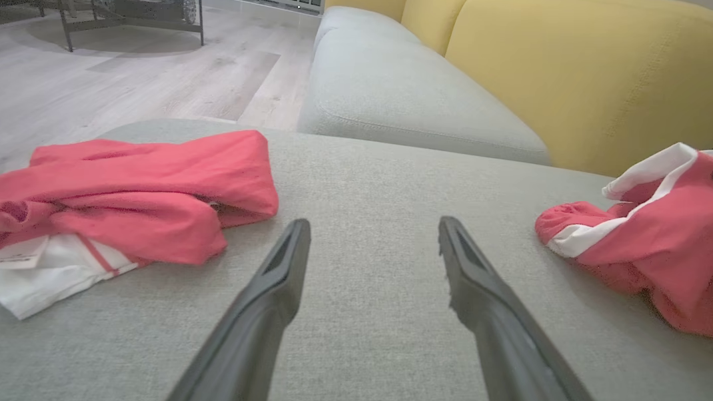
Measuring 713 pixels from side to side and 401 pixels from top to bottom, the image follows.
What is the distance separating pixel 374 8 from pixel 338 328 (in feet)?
8.207

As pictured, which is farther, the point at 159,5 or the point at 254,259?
the point at 159,5

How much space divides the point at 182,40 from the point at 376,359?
89.05 inches

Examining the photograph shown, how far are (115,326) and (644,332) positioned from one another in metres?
0.373

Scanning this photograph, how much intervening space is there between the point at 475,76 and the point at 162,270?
114.3 centimetres

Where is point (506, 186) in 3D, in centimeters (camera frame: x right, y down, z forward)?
(18.6, -1.7, 39.6)

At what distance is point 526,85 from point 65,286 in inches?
37.89

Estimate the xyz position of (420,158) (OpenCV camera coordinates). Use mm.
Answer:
(82, -55, 419)

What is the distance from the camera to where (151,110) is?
1.153 m

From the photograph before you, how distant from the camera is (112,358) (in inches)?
7.19

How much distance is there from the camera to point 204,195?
0.774 ft

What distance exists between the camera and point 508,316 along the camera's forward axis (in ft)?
0.224

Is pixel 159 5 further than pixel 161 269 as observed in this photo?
Yes

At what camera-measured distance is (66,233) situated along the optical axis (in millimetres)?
207

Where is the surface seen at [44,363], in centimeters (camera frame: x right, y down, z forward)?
(-16.5, 8.6, 17.5)

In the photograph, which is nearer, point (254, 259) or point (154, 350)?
point (154, 350)

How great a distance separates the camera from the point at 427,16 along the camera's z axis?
5.523 ft

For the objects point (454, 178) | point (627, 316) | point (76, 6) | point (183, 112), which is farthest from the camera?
point (76, 6)

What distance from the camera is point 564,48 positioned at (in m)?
0.717

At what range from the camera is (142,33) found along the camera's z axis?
1.855 metres

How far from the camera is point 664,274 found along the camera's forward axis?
225mm

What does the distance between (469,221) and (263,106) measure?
122.0cm

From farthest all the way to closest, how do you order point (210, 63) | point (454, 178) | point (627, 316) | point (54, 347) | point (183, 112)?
point (210, 63)
point (183, 112)
point (454, 178)
point (627, 316)
point (54, 347)
